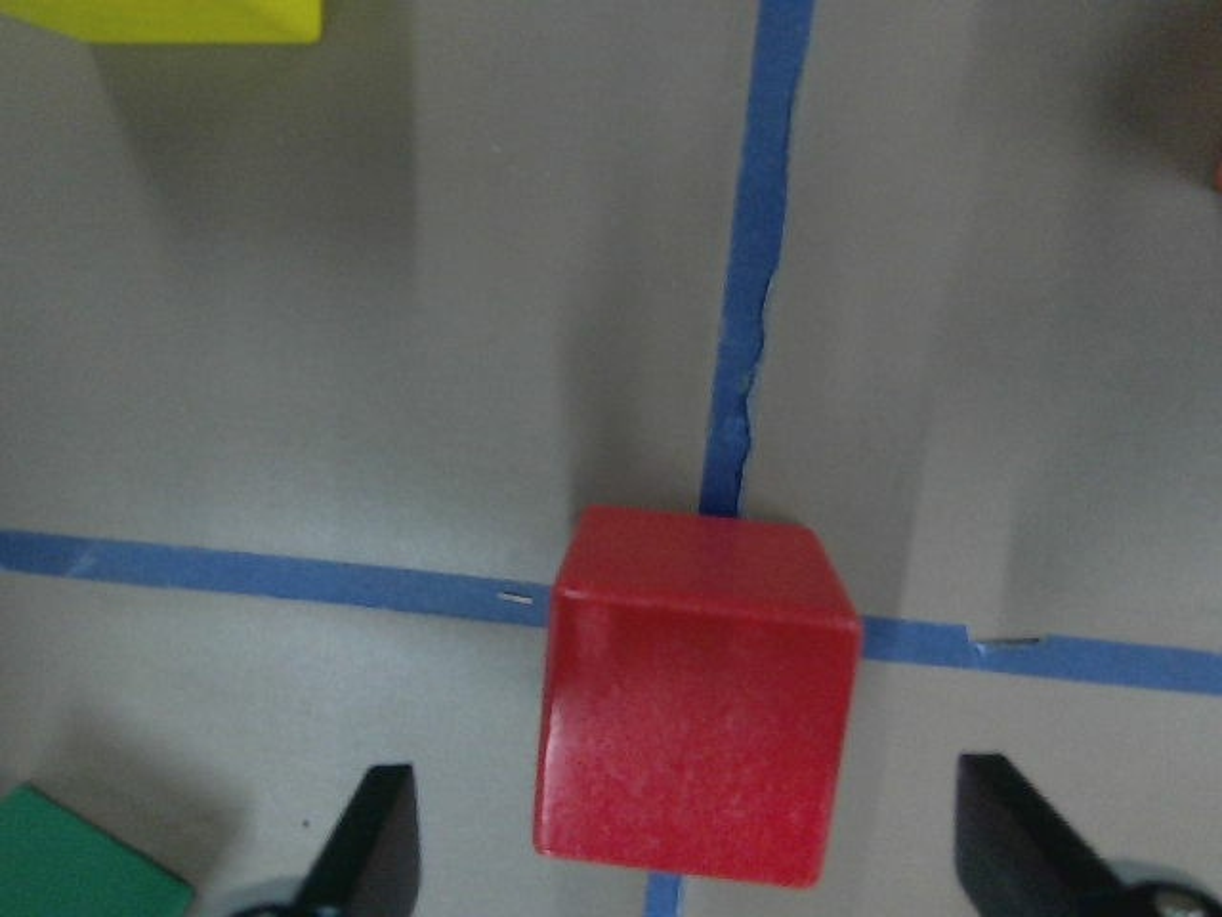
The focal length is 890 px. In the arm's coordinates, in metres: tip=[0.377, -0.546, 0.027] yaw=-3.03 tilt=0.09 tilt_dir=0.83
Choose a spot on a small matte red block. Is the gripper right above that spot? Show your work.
Small matte red block: pixel (707, 635)
Spot straight below the gripper: (680, 778)
Gap right in the picture: about 0.005 m
Gap up in the picture: about 0.033 m
Picture right, in the arm's axes = (cos(yaw), sin(yaw)) = (cos(-3.03), sin(-3.03)) = (-0.994, -0.111)
Picture up, in the arm's axes = (-sin(yaw), cos(yaw)) = (0.111, -0.994)
Move = gap right * picture right + gap up * picture up = 0.005 * (-0.994, -0.111) + 0.033 * (0.111, -0.994) = (-0.001, -0.033) m
New position = tip + move = (0.377, -0.546) + (-0.001, -0.033) = (0.376, -0.579) m
Length of the move = sqrt((-0.001)^2 + (-0.033)^2) = 0.033 m
Lined up (within 0.02 m)? 0.033 >= 0.02, so no
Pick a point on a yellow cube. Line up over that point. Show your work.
Yellow cube: pixel (163, 27)
Spot straight below the gripper: (680, 778)
Gap right in the picture: about -0.090 m
Gap up in the picture: about 0.135 m
Picture right, in the arm's axes = (cos(yaw), sin(yaw)) = (cos(-3.03), sin(-3.03)) = (-0.994, -0.111)
Picture up, in the arm's axes = (-sin(yaw), cos(yaw)) = (0.111, -0.994)
Move = gap right * picture right + gap up * picture up = -0.090 * (-0.994, -0.111) + 0.135 * (0.111, -0.994) = (0.104, -0.124) m
New position = tip + move = (0.377, -0.546) + (0.104, -0.124) = (0.481, -0.670) m
Length of the move = sqrt(0.104^2 + (-0.124)^2) = 0.162 m
Lined up before moving (within 0.02 m)? 0.162 >= 0.02, so no
